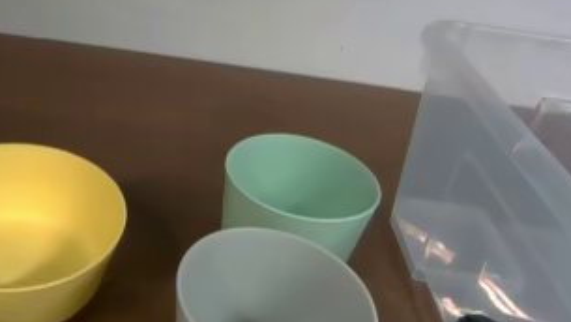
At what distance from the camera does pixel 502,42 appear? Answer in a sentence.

The depth of pixel 502,42 is 40.3 cm.

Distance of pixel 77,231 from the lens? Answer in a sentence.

The depth of pixel 77,231 is 34.5 cm.

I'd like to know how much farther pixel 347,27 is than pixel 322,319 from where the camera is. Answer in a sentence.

The distance from the camera to pixel 347,27 minus the distance to pixel 322,319 comes out to 34.2 cm.

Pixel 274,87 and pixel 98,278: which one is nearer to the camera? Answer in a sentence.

Between pixel 274,87 and pixel 98,278, the one more in the foreground is pixel 98,278.

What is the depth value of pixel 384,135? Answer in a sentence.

Pixel 384,135 has a depth from the camera of 55.7 cm.

